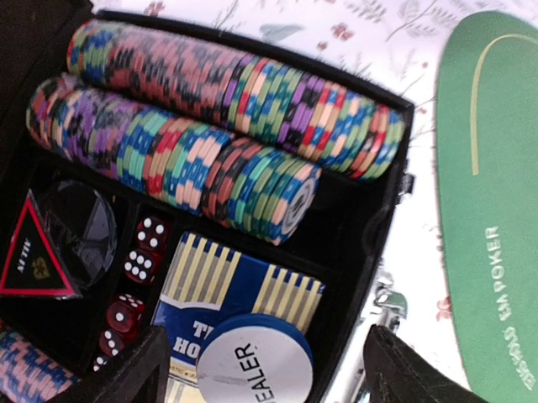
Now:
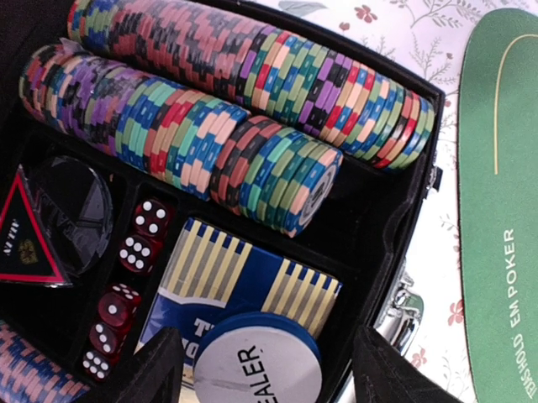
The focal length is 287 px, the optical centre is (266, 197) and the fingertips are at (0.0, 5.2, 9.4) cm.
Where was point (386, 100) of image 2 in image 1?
[355, 117]
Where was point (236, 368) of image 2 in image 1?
[234, 364]
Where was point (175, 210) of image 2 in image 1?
[172, 225]
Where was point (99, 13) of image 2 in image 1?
[95, 49]
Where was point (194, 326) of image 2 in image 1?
[193, 328]
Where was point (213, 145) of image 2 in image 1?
[201, 168]
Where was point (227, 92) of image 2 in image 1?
[213, 118]
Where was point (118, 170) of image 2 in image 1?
[119, 192]
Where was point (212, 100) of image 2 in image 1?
[199, 127]
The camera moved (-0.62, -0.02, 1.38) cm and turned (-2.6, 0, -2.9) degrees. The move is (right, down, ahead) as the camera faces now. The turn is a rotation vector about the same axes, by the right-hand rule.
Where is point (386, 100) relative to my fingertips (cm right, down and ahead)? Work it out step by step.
Match in image 1: (355, 117)
Lens distortion: too large to triangulate
Depth ~ 10.0 cm
Right of the camera ~ 4.6 cm
Down from the camera ~ -3.8 cm
From the fingertips = (right, down, depth) - fingertips = (4.6, -3.8, 10.0) - (0.0, 5.2, 9.4) = (4.6, -9.0, 0.6) cm
Between the fingers? no
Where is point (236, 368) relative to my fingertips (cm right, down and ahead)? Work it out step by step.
Match in image 1: (234, 364)
Lens distortion: noticeable, but triangulation still works here
With the camera's turn undone = (234, 364) rotated by (2.6, 0, 2.9) degrees = (227, 345)
Shift in y = 345 - 368 = -23 px
Pixels from centre = 345 - 197 = 148 px
Depth = (focal length * move down - pixels from centre * move ahead) / shift = (287 * (-0.02) - 148 * 1.38) / (-23) = (-5.74 - 204.24) / (-23) = -209.98 / (-23) = 9.1 cm
Right of the camera ~ -1.1 cm
Down from the camera ~ 6.2 cm
From the fingertips = (right, down, depth) - fingertips = (-1.1, 6.2, 9.1) - (0.0, 5.2, 9.4) = (-1.1, 1.0, -0.3) cm
Between the fingers? yes
